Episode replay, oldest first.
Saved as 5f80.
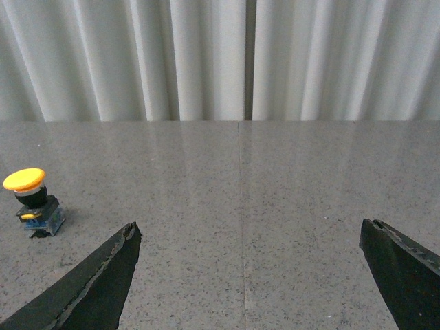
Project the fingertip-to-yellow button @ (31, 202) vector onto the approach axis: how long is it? 163 mm
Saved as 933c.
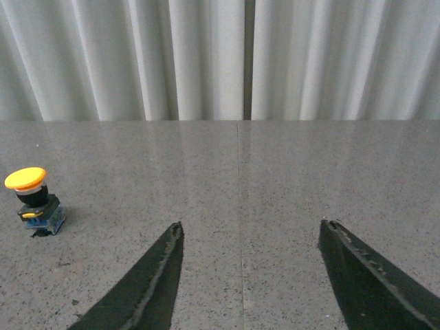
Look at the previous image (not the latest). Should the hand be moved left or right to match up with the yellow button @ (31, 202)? left
